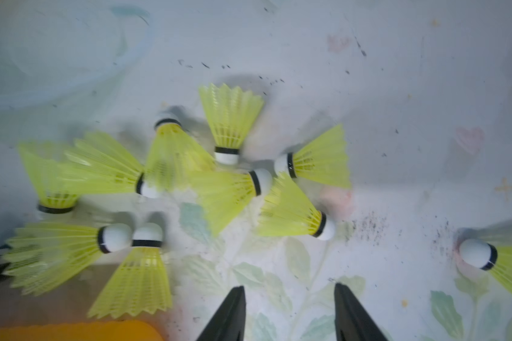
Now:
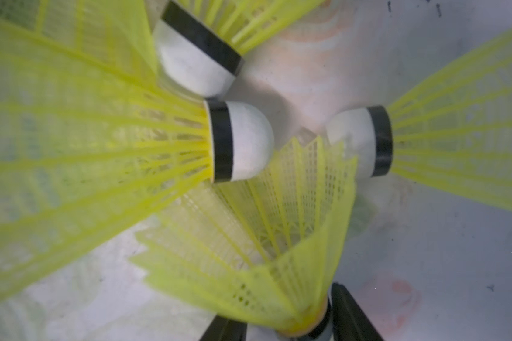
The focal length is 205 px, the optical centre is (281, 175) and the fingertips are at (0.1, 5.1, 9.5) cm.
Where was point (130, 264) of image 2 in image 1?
[230, 230]
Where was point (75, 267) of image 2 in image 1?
[214, 242]
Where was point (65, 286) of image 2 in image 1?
[214, 250]
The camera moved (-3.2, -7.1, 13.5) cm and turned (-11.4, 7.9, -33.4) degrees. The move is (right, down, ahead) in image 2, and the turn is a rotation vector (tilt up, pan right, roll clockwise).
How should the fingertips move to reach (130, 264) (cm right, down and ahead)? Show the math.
Same point in image 1: (230, 230)
Lens distortion: small
Corrected for the turn = (230, 230) rotated by (11.4, -7.9, 33.4) degrees = (190, 146)
Parallax in y = 146 - 264 = -118 px
Pixels from centre = 146 - 175 = -29 px
Depth = (focal length × move down - pixels from centre × move ahead) / parallax = (205 × (-7.1) - (-29) × 13.5) / (-118) = (-1455.5 - (-391.5)) / (-118) = -1064 / (-118) = 9.0 cm
Right of the camera ≈ -6.6 cm
Down from the camera ≈ 3.7 cm
Offset = (right, down, depth) - fingertips = (-6.6, 3.7, 9.0) - (0.1, 5.1, 9.5) = (-6.7, -1.4, -0.5) cm
Between the fingers? no
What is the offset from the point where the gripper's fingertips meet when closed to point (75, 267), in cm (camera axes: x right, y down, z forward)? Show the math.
Same point in image 1: (214, 242)
Lens distortion: small
Corrected for the turn = (214, 242) rotated by (11.4, -7.9, 33.4) degrees = (169, 147)
Parallax in y = 147 - 267 = -120 px
Pixels from centre = 147 - 175 = -28 px
Depth = (focal length × move down - pixels from centre × move ahead) / parallax = (205 × (-7.1) - (-28) × 13.5) / (-120) = (-1455.5 - (-378)) / (-120) = -1077.5 / (-120) = 9.0 cm
Right of the camera ≈ -9.1 cm
Down from the camera ≈ 3.8 cm
Offset = (right, down, depth) - fingertips = (-9.1, 3.8, 9.0) - (0.1, 5.1, 9.5) = (-9.2, -1.3, -0.5) cm
Between the fingers? no
